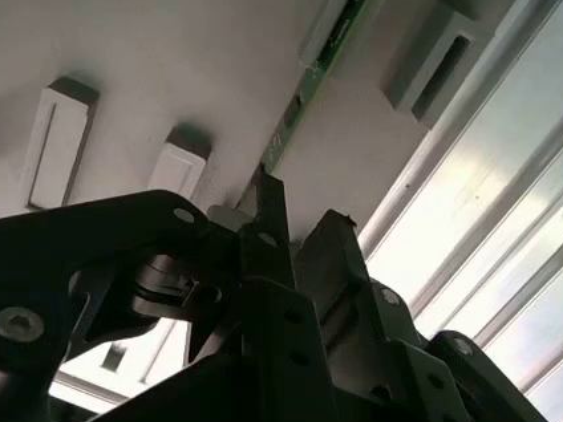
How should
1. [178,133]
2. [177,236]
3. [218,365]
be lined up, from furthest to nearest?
[178,133]
[177,236]
[218,365]

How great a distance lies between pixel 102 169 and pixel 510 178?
16.9cm

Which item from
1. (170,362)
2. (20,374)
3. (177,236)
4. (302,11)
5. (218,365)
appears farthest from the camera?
(170,362)

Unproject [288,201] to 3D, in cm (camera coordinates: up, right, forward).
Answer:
(0.4, 0.3, 22.0)

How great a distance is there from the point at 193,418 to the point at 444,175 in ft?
0.578

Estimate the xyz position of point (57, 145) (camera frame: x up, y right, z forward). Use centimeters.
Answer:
(2.5, -8.7, 20.2)

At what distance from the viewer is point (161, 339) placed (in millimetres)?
269

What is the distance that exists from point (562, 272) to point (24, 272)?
0.236m

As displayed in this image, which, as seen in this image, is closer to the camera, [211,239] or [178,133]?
[211,239]

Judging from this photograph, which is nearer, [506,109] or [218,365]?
[218,365]

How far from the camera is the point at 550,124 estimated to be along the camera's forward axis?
0.212m

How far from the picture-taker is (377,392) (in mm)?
97

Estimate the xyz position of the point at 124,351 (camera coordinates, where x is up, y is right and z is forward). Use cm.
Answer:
(-7.5, -8.5, 27.6)

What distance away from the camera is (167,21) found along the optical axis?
0.620ft

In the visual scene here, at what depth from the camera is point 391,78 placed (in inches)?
7.76

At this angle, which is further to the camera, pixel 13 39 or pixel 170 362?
pixel 170 362

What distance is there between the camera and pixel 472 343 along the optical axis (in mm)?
127

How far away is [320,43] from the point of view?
171 millimetres

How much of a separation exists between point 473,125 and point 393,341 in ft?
0.446

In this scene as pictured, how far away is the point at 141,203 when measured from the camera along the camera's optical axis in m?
0.113

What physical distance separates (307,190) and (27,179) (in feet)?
0.371

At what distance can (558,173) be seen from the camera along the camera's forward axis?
0.725 feet

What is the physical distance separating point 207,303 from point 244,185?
108 mm
